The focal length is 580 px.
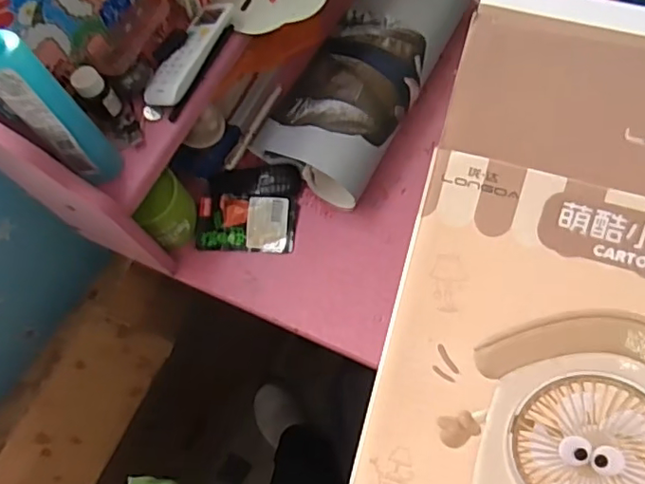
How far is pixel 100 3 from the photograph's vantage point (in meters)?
0.58

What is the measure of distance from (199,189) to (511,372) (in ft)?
1.76

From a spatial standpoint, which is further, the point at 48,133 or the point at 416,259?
the point at 48,133

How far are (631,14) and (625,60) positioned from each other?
0.02 metres

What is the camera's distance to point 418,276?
9.80 inches

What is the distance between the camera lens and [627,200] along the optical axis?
8.64 inches

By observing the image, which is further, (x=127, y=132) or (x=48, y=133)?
(x=127, y=132)

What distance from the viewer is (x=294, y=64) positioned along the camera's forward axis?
76.6 centimetres

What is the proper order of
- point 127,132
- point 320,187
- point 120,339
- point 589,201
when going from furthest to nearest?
point 120,339
point 320,187
point 127,132
point 589,201

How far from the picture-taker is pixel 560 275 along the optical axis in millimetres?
232

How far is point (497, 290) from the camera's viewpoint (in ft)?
0.79

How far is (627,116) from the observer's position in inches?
8.50

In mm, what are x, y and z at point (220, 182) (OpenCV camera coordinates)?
(-123, -73, 723)

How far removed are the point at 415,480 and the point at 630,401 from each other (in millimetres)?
100

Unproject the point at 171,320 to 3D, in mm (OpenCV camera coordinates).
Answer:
(-191, 99, 763)

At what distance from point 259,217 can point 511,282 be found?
476 millimetres

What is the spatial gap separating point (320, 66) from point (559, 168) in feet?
1.73

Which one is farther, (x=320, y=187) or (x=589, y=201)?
(x=320, y=187)

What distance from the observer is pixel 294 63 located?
2.514 ft

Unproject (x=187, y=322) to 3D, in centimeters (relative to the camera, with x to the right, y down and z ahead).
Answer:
(-17.8, 10.6, 79.6)

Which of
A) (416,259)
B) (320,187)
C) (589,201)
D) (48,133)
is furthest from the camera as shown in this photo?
(320,187)

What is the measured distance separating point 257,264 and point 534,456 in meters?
0.47

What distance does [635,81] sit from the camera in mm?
213
